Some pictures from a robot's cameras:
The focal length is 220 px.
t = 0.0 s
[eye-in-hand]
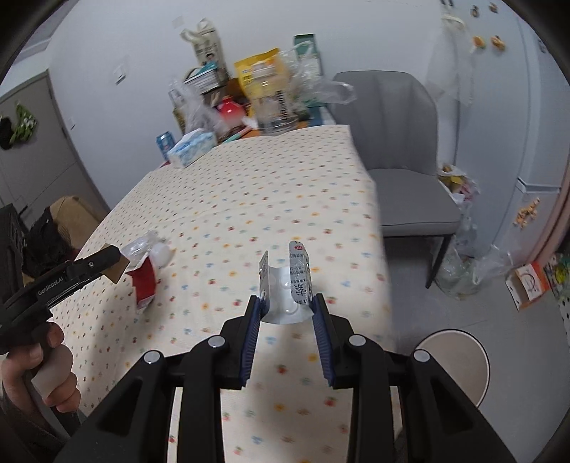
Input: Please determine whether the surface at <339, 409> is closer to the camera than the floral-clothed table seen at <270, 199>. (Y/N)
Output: Y
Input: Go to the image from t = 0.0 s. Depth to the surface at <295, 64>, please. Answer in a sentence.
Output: The z-distance from the camera to the surface at <295, 64> is 0.481 m.
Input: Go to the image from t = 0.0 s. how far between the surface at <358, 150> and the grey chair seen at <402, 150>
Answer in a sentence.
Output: As the crow flies, the surface at <358, 150> to the grey chair seen at <402, 150> is 0.212 m.
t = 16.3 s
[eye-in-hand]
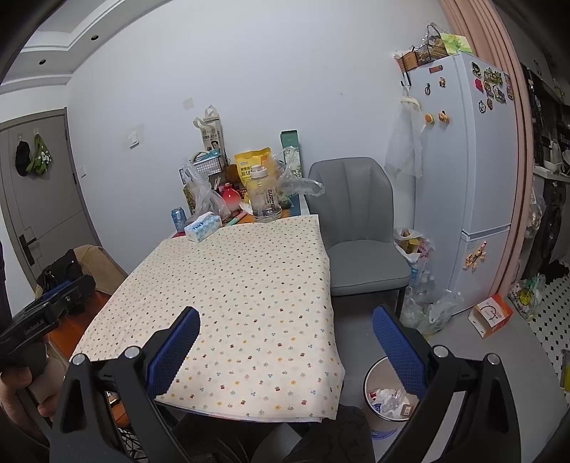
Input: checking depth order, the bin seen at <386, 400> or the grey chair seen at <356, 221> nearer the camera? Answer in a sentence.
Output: Weighing the bin seen at <386, 400> against the grey chair seen at <356, 221> for camera distance, the nearer is the bin.
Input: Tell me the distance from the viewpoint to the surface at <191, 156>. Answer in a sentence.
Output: The surface at <191, 156> lies at roughly 1.197 m from the camera.
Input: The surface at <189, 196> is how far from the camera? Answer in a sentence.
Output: The estimated depth of the surface at <189, 196> from the camera is 1.048 m.
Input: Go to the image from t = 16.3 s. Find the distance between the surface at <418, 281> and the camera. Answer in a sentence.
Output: The surface at <418, 281> lies at roughly 1.082 m from the camera.
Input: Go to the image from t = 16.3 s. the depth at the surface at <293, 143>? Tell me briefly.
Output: The depth of the surface at <293, 143> is 1.092 m.
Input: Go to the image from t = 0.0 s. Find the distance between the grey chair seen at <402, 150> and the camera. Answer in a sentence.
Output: The distance between the lens and the grey chair seen at <402, 150> is 0.812 m.
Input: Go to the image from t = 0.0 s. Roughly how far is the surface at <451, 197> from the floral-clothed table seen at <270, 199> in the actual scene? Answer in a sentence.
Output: Measured point to point, the surface at <451, 197> and the floral-clothed table seen at <270, 199> are 0.754 m apart.
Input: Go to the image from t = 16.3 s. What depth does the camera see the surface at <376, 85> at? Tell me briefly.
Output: The surface at <376, 85> sits 0.944 m from the camera.
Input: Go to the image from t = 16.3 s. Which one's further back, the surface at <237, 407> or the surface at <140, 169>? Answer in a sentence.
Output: Of the surface at <237, 407> and the surface at <140, 169>, the one with the larger depth is the surface at <140, 169>.
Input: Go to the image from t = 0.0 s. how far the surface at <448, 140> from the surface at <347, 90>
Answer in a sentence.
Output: The 3D distance between the surface at <448, 140> and the surface at <347, 90> comes to 0.802 m.
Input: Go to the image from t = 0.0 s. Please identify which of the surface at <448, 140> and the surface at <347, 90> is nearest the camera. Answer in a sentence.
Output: Of the surface at <347, 90> and the surface at <448, 140>, the one nearer the lens is the surface at <347, 90>.
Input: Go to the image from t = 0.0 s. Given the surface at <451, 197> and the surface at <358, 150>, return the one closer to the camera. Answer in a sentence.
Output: The surface at <451, 197> and the surface at <358, 150> differ in depth, and the closer of them is the surface at <451, 197>.
